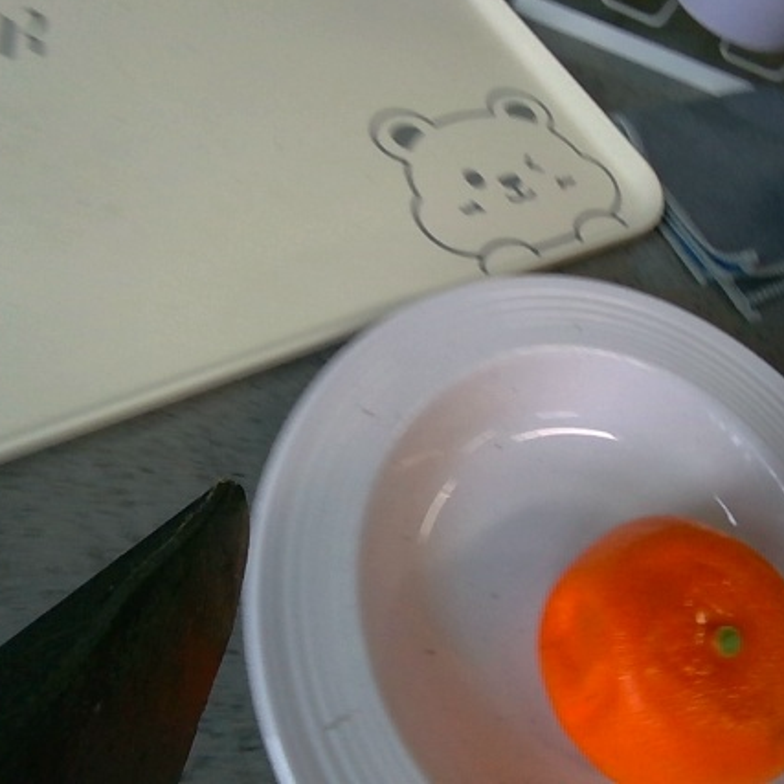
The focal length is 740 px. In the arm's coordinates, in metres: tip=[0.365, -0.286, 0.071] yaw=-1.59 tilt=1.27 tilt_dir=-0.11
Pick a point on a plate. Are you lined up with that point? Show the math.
Plate: pixel (511, 417)
Where the gripper would land if lowered vertically: (370, 720)
Offset right in the image ≈ 0.042 m
Offset up in the image ≈ 0.106 m
Image right, in the arm's axes = (cos(yaw), sin(yaw)) = (cos(-1.59), sin(-1.59)) = (-0.019, -1.000)
Image up, in the arm's axes = (-sin(yaw), cos(yaw)) = (1.000, -0.019)
Move = offset right × image right + offset up × image up = 0.042 × (-0.019, -1.000) + 0.106 × (1.000, -0.019) = (0.105, -0.044) m
New position = tip + move = (0.365, -0.286) + (0.105, -0.044) = (0.470, -0.330) m
Distance to move = √(0.105² + (-0.044)²) = 0.114 m
Lined up (within 0.02 m)? 0.114 ≥ 0.02, so no
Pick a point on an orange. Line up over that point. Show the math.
Orange: pixel (669, 636)
Where the gripper would land if lowered vertically: (370, 720)
Offset right in the image ≈ 0.066 m
Offset up in the image ≈ 0.016 m
Image right, in the arm's axes = (cos(yaw), sin(yaw)) = (cos(-1.59), sin(-1.59)) = (-0.019, -1.000)
Image up, in the arm's axes = (-sin(yaw), cos(yaw)) = (1.000, -0.019)
Move = offset right × image right + offset up × image up = 0.066 × (-0.019, -1.000) + 0.016 × (1.000, -0.019) = (0.015, -0.066) m
New position = tip + move = (0.365, -0.286) + (0.015, -0.066) = (0.380, -0.352) m
Distance to move = √(0.015² + (-0.066)²) = 0.068 m
Lined up before moving (within 0.02 m)? 0.068 ≥ 0.02, so no
